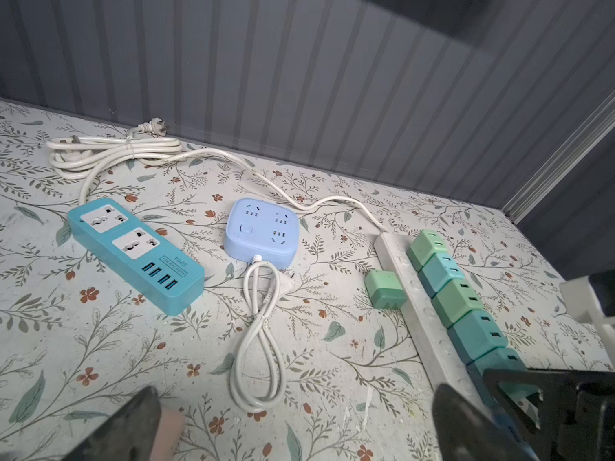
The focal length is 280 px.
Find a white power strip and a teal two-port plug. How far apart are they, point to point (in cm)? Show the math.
White power strip: pixel (446, 369), depth ≈ 30.7 cm
Teal two-port plug: pixel (155, 267), depth ≈ 28.2 cm
Gap in the image plane ≈ 33.1 cm
Depth gap = 30.7 - 28.2 = 2.5 cm
Straight-line distance = sqrt(gap in the image plane^2 + depth gap^2) = sqrt(33.1^2 + 2.5^2) = 33.2 cm
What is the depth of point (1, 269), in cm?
26.7
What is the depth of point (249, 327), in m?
0.30
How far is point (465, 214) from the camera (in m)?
0.65
